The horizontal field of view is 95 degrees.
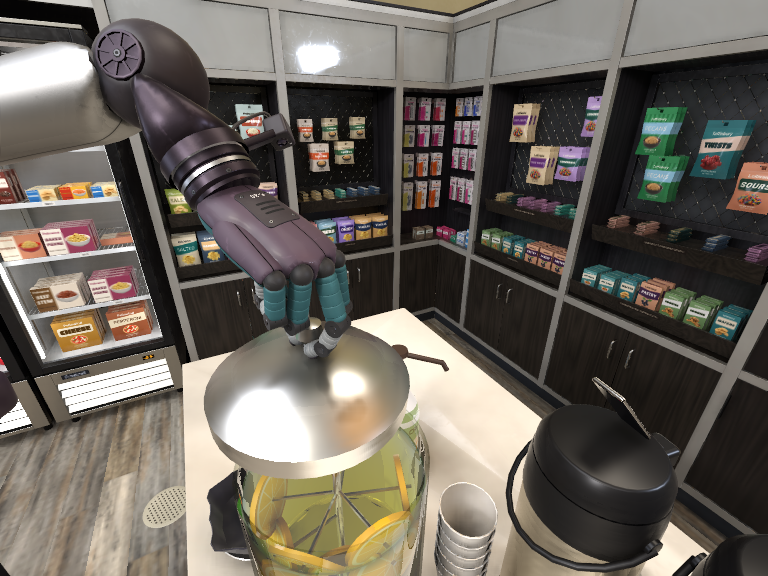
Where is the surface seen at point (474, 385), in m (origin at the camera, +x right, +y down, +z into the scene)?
(0.299, 0.322, 1.171)

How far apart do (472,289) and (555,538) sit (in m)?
2.383

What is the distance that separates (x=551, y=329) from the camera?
7.130 feet

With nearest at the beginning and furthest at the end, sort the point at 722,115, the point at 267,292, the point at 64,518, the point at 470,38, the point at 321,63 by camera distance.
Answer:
1. the point at 267,292
2. the point at 722,115
3. the point at 64,518
4. the point at 321,63
5. the point at 470,38

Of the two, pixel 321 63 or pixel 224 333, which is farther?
pixel 224 333

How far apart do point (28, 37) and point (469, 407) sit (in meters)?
2.291

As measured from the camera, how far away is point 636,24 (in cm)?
149.7

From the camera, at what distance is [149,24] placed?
0.810 ft

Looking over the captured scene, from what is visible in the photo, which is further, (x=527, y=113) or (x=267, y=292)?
(x=527, y=113)

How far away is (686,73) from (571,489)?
1989mm

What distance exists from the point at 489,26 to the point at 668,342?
202.2 cm

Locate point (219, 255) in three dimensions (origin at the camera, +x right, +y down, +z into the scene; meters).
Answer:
(-1.068, -0.211, 2.305)

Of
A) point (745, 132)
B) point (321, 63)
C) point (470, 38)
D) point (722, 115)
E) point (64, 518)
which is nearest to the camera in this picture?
point (745, 132)

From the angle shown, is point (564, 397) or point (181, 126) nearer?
point (181, 126)

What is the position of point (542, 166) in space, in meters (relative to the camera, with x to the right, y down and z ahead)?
(0.951, -0.729, 2.132)

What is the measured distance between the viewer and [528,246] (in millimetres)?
2282

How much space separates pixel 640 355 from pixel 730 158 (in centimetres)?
91.5

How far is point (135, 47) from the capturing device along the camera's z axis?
0.779 ft

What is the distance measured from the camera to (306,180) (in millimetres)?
2589

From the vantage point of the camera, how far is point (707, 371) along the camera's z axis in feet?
4.957

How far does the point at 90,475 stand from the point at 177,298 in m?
1.019

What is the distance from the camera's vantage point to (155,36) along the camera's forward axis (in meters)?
0.244

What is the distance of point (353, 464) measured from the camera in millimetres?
279
